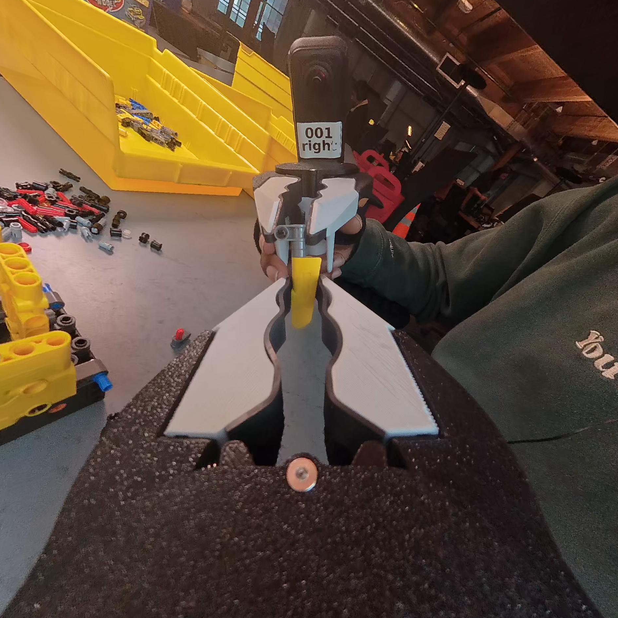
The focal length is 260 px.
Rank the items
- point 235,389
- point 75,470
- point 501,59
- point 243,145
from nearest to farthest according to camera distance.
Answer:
point 235,389, point 75,470, point 243,145, point 501,59

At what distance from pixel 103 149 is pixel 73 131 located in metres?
0.058

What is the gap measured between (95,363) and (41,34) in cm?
32.6

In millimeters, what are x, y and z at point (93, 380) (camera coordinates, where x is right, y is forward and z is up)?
(-104, 129, -34)

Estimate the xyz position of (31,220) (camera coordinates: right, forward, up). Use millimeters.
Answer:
(-209, 199, 67)

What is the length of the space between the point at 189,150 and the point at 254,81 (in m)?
0.329

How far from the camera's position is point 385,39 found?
14.021 feet

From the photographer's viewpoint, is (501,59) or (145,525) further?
(501,59)

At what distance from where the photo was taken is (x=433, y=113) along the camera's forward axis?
188.82 inches

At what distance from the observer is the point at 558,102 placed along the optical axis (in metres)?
4.482

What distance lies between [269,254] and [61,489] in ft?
0.620

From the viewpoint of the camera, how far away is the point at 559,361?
19.7 centimetres

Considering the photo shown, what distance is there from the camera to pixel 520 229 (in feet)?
0.992

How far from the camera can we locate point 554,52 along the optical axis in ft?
9.295

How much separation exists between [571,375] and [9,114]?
1.859 ft

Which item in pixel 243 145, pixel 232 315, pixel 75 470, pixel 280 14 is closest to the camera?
pixel 232 315

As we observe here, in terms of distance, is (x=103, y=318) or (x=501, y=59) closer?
(x=103, y=318)

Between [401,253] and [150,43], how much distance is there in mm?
521

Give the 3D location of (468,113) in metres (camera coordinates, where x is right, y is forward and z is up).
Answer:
(2.914, 4.793, 3.567)

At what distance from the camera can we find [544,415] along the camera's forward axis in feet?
0.615

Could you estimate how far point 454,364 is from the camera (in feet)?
0.866

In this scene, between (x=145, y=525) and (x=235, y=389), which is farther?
(x=235, y=389)

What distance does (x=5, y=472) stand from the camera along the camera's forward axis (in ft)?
0.378
